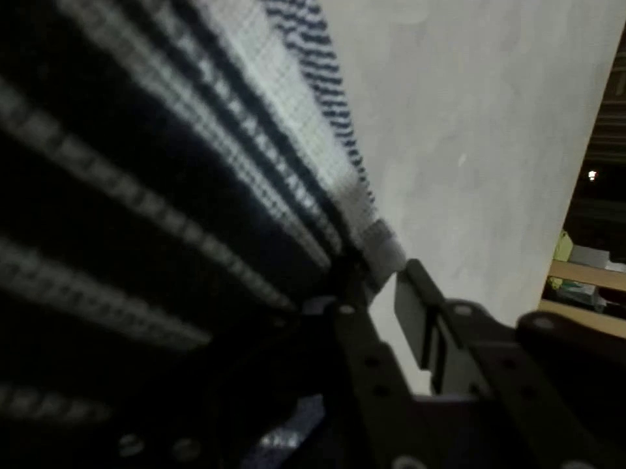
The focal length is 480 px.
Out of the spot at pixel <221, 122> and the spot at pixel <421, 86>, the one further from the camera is the spot at pixel <421, 86>.
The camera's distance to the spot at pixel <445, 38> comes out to 214 mm.
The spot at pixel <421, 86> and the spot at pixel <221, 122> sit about 123 mm from each other.
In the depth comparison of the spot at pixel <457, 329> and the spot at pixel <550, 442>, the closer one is the spot at pixel <550, 442>.
